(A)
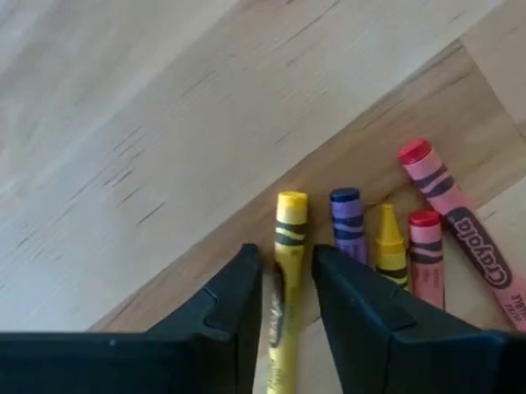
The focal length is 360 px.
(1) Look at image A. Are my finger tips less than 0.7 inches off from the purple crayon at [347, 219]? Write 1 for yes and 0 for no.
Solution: 0
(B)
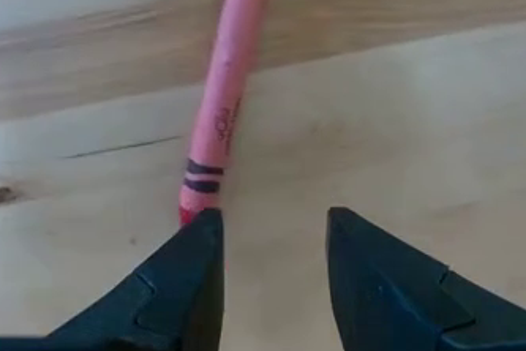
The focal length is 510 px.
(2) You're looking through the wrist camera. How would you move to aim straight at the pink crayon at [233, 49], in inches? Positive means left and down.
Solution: 0.4, -1.4
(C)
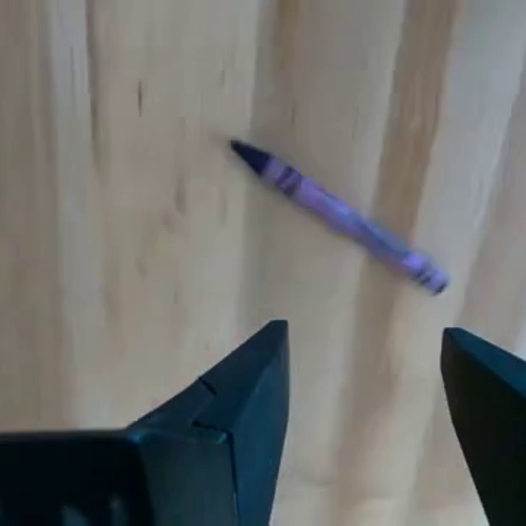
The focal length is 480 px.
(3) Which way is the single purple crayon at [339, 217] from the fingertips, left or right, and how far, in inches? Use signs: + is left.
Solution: 0.3
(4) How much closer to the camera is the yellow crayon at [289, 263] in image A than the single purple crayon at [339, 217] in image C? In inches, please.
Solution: 2.9
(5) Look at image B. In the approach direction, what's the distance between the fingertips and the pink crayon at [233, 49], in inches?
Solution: 0.7
